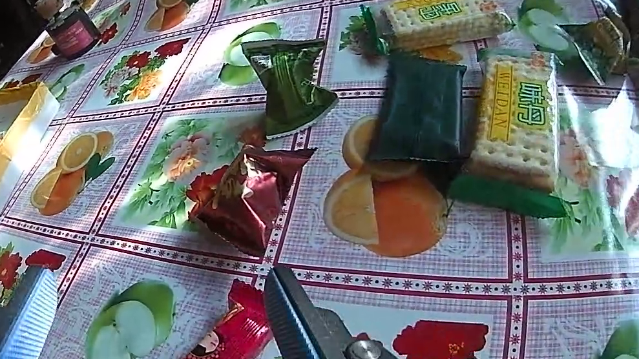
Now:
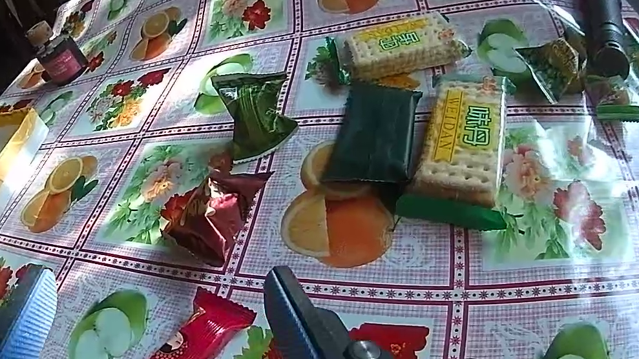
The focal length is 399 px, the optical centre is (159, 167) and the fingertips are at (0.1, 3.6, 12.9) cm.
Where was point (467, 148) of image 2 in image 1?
[523, 127]
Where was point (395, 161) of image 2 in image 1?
[446, 139]
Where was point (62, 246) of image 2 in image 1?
[76, 231]
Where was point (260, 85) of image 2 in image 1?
[296, 53]
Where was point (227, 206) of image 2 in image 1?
[265, 186]
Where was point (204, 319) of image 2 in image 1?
[243, 317]
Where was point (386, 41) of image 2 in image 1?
[426, 11]
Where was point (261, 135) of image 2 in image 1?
[298, 107]
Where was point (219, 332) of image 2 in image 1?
[260, 332]
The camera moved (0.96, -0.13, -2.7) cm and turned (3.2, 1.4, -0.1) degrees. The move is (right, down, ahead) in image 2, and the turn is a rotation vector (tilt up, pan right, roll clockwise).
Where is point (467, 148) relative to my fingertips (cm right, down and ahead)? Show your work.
Same point in image 1: (523, 127)
Lens distortion: too large to triangulate
Estimated depth: about 16.0 cm
Right of the camera: about 15.9 cm
Down from the camera: about -1.0 cm
Offset = (right, down, depth) - fingertips = (15.9, -1.0, 16.0) - (0.1, 3.6, 12.9) = (15.8, -4.6, 3.1) cm
Between the fingers? no
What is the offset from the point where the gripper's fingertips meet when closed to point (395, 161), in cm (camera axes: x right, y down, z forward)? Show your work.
Same point in image 1: (446, 139)
Lens distortion: too large to triangulate
Estimated depth: about 19.2 cm
Right of the camera: about 13.0 cm
Down from the camera: about -0.4 cm
Offset = (right, down, depth) - fingertips = (13.0, -0.4, 19.2) - (0.1, 3.6, 12.9) = (12.9, -4.0, 6.3) cm
Between the fingers? no
